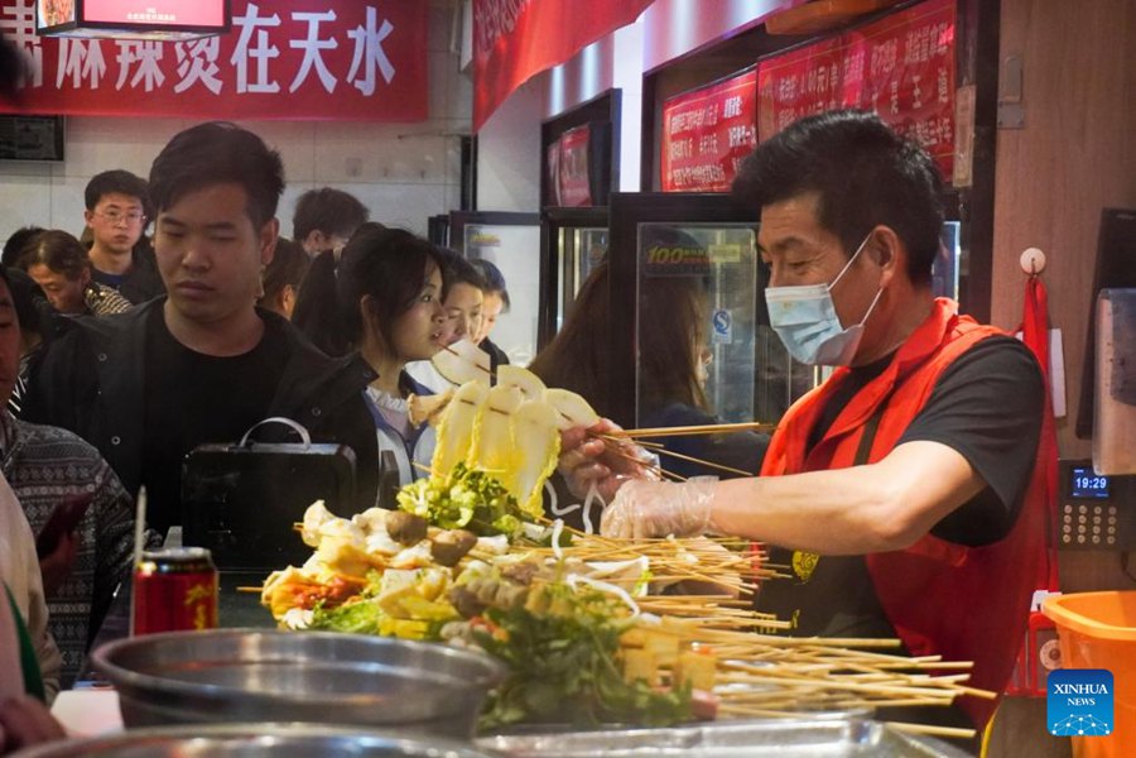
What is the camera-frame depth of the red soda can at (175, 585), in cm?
191.7
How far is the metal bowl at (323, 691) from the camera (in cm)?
133.4
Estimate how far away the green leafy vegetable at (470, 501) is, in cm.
275.0
